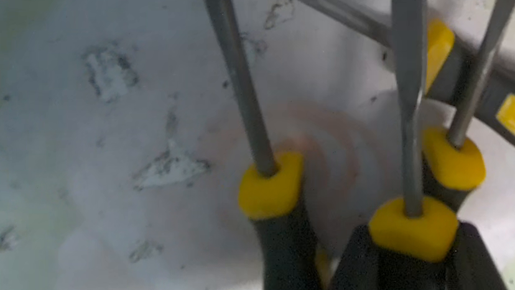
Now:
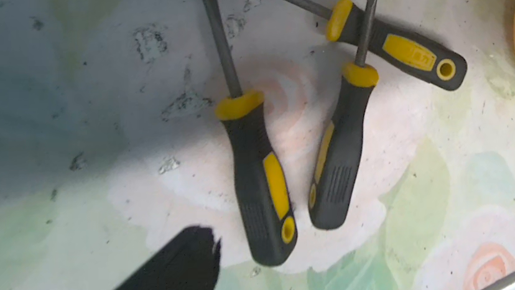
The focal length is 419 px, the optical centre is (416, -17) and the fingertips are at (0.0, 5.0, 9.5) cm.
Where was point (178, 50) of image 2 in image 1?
[156, 84]
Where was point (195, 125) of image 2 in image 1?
[185, 198]
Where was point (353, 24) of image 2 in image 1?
[453, 73]
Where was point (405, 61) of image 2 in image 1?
out of view
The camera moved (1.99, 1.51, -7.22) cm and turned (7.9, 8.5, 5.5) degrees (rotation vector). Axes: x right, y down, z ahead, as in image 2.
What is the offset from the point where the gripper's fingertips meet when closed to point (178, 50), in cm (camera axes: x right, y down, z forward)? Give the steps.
In image 1: (156, 84)
Lens distortion: small
Without the rotation = (156, 84) rotated by (-7.9, -8.5, -5.5) degrees = (59, 196)
Parallax in y = 196 − 50 = 146 px
Pixels from centre = 196 − (-17) = 213 px
Depth = (focal length × move down − pixels from centre × move ahead) / parallax = (419 × 1.51 − 213 × (-7.22)) / 146 = (632.69 − (-1537.86)) / 146 = 2170.55 / 146 = 14.9 cm
Right of the camera ≈ -8.5 cm
Down from the camera ≈ 2.2 cm
From the fingertips = (right, down, depth) − fingertips = (-8.5, 2.2, 14.9) − (0.0, 5.0, 9.5) = (-8.5, -2.8, 5.4) cm
Between the fingers? no
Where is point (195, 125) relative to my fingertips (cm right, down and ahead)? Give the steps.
In image 1: (185, 198)
Lens distortion: small
Without the rotation = (185, 198) rotated by (-7.9, -8.5, -5.5) degrees = (98, 335)
Parallax in y = 335 − 125 = 210 px
Pixels from centre = 335 − (-17) = 352 px
Depth = (focal length × move down − pixels from centre × move ahead) / parallax = (419 × 1.51 − 352 × (-7.22)) / 210 = (632.69 − (-2541.44)) / 210 = 3174.13 / 210 = 15.1 cm
Right of the camera ≈ -7.9 cm
Down from the camera ≈ 4.8 cm
From the fingertips = (right, down, depth) − fingertips = (-7.9, 4.8, 15.1) − (0.0, 5.0, 9.5) = (-7.9, -0.2, 5.6) cm
Between the fingers? no
